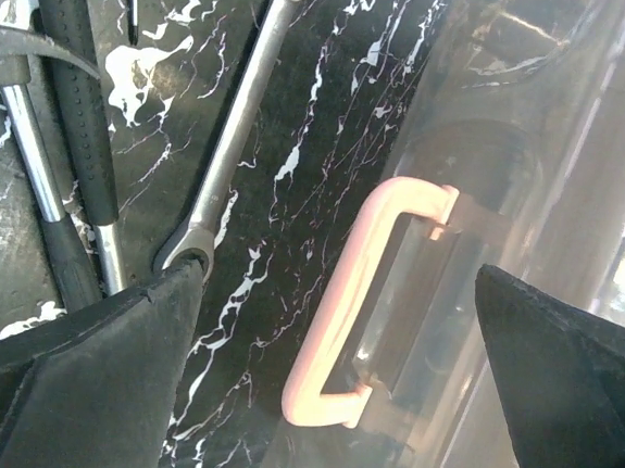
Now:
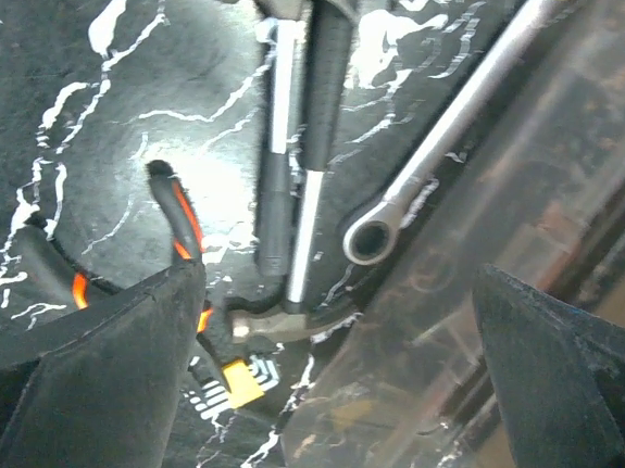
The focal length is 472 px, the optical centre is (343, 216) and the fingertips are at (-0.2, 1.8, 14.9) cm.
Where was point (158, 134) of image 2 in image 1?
out of view
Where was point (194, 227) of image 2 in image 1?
out of view
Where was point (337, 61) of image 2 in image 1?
[90, 112]
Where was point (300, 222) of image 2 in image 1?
[107, 277]
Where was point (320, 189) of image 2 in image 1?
[116, 241]
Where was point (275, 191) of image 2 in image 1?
[67, 260]
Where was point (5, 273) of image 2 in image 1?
out of view
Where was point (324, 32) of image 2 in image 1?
[64, 86]
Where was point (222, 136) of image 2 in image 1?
out of view
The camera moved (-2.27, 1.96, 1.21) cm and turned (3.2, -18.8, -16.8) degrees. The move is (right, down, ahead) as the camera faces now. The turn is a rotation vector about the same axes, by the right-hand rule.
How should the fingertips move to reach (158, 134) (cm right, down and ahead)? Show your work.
Same point in image 1: out of view, so can't triangulate
Estimated depth ≈ 22.9 cm
Right of the camera = (x - centre x) × depth / focal length = (158 - 343) × 22.9 / 472 = -9.0 cm
Down from the camera = (y - centre y) × depth / focal length = (134 - 216) × 22.9 / 472 = -4.0 cm
From the fingertips = (right, down, depth) - fingertips = (-9.0, -4.0, 22.9) - (-0.2, 1.8, 14.9) = (-8.8, -5.8, 8.0) cm
Between the fingers? no
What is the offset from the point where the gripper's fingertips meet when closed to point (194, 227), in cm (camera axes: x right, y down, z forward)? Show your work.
Same point in image 1: out of view, so can't triangulate
Estimated depth ≈ 24.7 cm
Right of the camera = (x - centre x) × depth / focal length = (194 - 343) × 24.7 / 472 = -7.8 cm
Down from the camera = (y - centre y) × depth / focal length = (227 - 216) × 24.7 / 472 = 0.6 cm
From the fingertips = (right, down, depth) - fingertips = (-7.8, 0.6, 24.7) - (-0.2, 1.8, 14.9) = (-7.6, -1.2, 9.8) cm
Between the fingers? no
